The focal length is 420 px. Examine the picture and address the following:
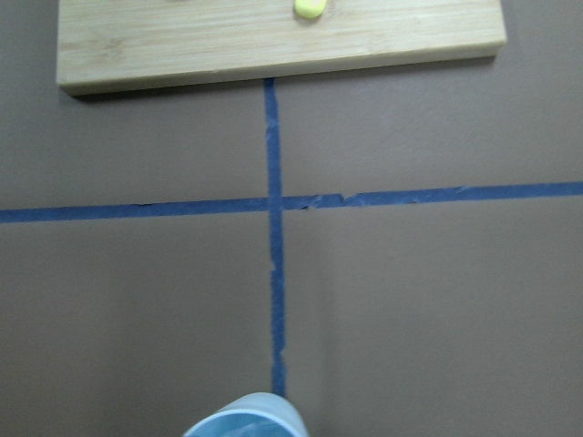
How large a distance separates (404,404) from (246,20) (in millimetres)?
293

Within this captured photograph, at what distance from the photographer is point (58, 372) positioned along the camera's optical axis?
0.946 feet

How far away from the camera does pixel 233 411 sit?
0.209m

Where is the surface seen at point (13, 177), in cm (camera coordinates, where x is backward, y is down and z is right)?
(-31.4, -3.0, -20.9)

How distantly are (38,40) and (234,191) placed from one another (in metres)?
0.202

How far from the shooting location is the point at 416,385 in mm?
279

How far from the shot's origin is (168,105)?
0.319 m

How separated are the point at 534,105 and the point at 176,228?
0.277 meters

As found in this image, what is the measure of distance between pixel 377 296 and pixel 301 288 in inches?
2.06

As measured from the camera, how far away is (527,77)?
31.3cm

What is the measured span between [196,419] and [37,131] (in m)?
0.241

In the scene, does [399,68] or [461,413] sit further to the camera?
[399,68]

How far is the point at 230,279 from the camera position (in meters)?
0.295

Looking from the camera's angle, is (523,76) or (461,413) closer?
(461,413)

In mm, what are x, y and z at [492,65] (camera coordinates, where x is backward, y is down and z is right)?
(-316, -114, 150)

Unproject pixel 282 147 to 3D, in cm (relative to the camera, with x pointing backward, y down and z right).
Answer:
(-31.0, -5.1, -0.7)

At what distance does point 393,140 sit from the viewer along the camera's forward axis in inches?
12.13

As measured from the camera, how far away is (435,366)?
0.922 feet

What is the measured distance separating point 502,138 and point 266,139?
0.563ft

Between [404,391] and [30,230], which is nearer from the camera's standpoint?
[404,391]

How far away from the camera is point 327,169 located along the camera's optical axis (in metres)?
0.306
